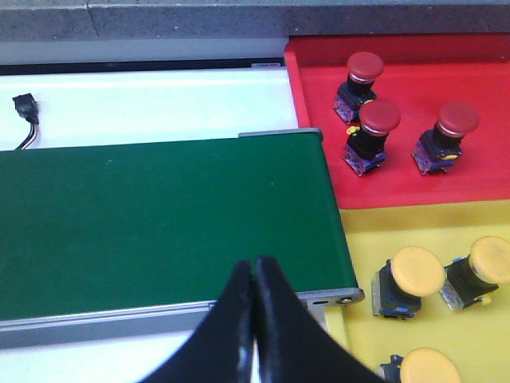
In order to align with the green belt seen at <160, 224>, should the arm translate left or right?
Left
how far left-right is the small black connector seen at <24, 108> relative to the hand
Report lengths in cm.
Left: 26.3 cm
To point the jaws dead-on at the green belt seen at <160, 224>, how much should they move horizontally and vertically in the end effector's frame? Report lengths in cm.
Left: 7.7 cm, down: 6.9 cm
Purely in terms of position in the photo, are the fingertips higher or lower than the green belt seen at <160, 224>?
Lower
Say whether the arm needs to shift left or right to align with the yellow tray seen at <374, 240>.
Right
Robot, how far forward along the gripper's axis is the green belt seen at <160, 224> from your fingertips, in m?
0.180 m
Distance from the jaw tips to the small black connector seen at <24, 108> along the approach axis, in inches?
13.7 in
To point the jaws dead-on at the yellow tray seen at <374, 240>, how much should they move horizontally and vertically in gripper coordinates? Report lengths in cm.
Right: 11.3 cm, down: 11.5 cm
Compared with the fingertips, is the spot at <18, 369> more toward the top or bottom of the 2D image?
Bottom
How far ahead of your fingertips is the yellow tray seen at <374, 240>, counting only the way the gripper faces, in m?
0.239 m
